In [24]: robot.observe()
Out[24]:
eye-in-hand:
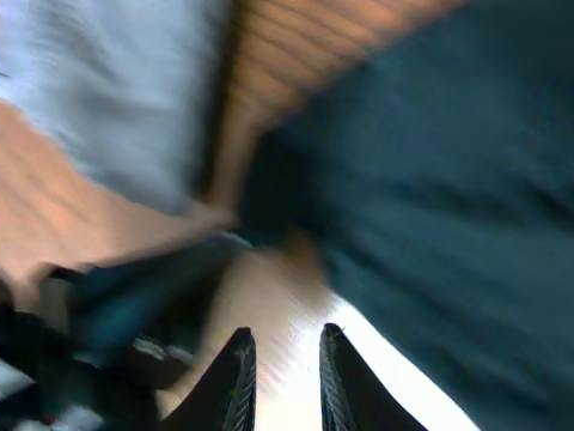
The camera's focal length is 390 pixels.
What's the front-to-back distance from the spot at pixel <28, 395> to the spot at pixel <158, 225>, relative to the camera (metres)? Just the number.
0.171

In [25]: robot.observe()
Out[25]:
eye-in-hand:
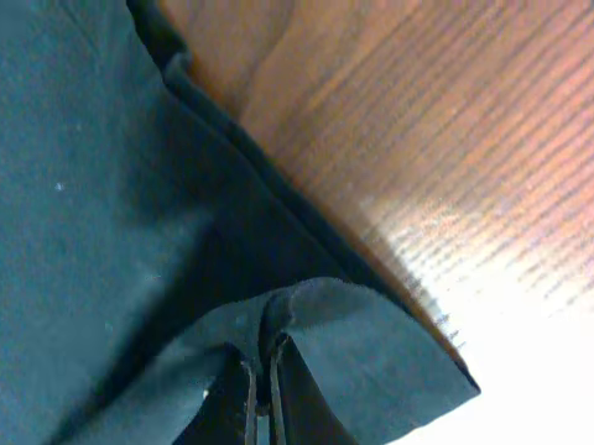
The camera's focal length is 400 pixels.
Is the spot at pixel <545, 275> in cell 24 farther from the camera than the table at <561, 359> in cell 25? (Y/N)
Y

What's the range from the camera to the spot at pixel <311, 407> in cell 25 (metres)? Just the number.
0.065

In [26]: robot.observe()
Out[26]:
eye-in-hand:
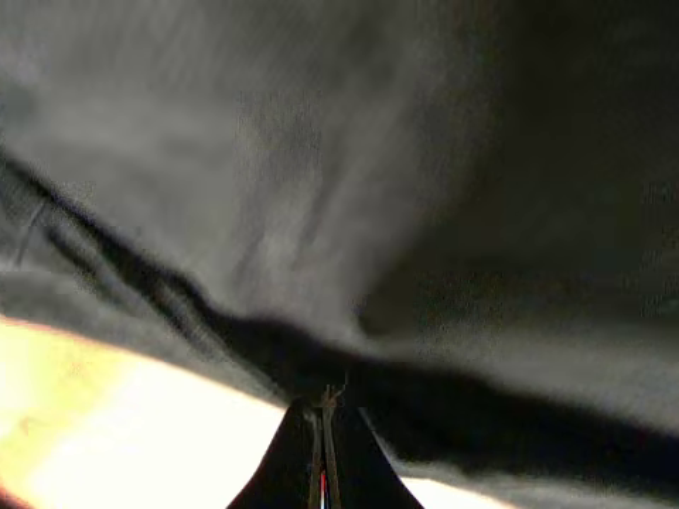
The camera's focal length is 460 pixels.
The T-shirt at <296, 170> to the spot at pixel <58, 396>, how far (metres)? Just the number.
0.198

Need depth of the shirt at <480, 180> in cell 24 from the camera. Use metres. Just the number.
0.182

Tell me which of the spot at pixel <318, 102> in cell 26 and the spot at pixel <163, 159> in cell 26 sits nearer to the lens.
spot at pixel <318, 102> in cell 26

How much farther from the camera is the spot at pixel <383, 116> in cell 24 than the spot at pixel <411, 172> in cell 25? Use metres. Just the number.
0.077

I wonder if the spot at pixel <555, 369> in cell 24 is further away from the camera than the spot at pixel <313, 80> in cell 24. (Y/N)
N

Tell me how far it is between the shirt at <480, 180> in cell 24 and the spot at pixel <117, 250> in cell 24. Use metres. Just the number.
0.319

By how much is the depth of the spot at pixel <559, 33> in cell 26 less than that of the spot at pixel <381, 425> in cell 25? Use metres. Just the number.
0.079

